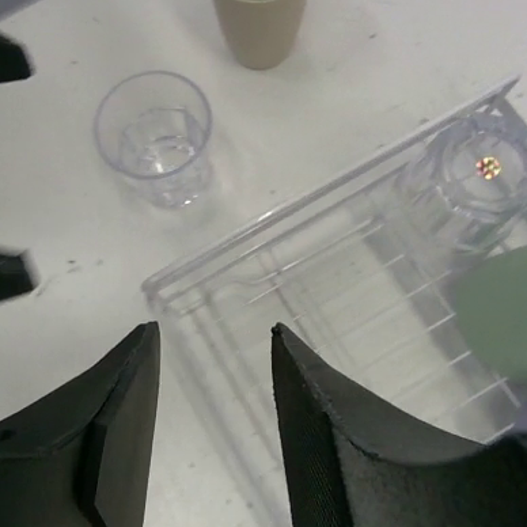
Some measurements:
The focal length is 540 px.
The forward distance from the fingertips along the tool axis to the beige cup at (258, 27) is 305 mm.
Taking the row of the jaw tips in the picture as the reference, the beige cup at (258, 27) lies above it.
